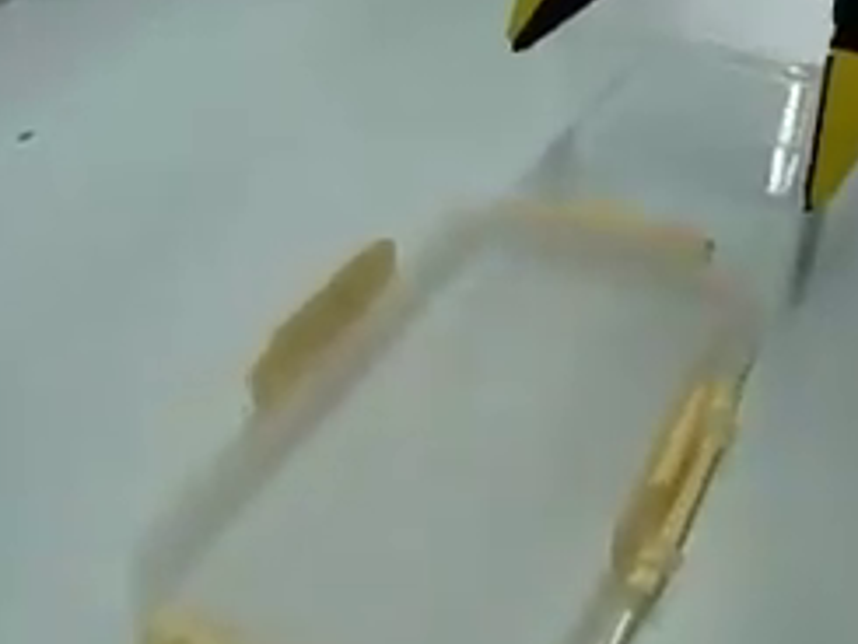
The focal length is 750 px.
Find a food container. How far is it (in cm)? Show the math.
Pixel: (393, 596)
Edge pixels: (251, 388), (638, 620)
Size in the image = sqrt((638 - 251)**2 + (620 - 388)**2) = 451 px
True size ~ 10.8 cm
Depth = focal length * true size / size in the image = 750 * 10.8 / 451 = 18.0 cm
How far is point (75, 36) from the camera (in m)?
0.552
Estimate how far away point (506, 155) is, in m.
0.299
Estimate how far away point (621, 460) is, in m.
0.187
